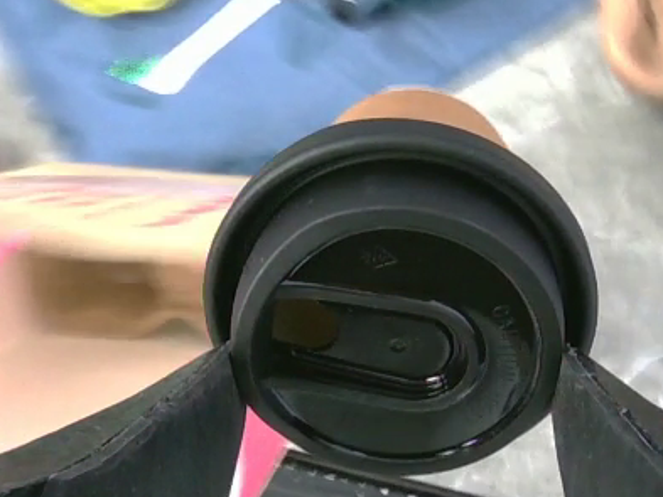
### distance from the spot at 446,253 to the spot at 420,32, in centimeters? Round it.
36 centimeters

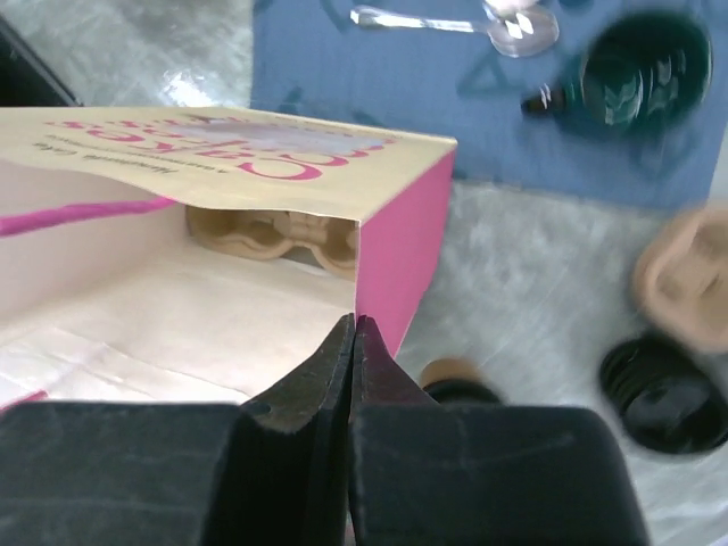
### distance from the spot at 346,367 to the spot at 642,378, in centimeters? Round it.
36 centimeters

